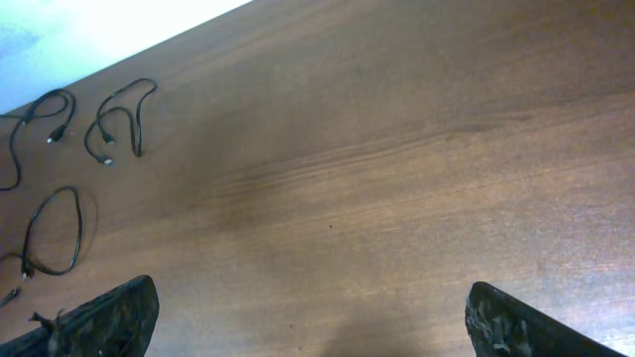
The surface at (x=243, y=327) lies at roughly 45.2 cm from the camera.
Seen from the camera, of the surface at (x=494, y=155) and the surface at (x=548, y=335) the further one is the surface at (x=494, y=155).
Measured from the camera, the farther of the surface at (x=486, y=311) and the surface at (x=566, y=146) is the surface at (x=566, y=146).
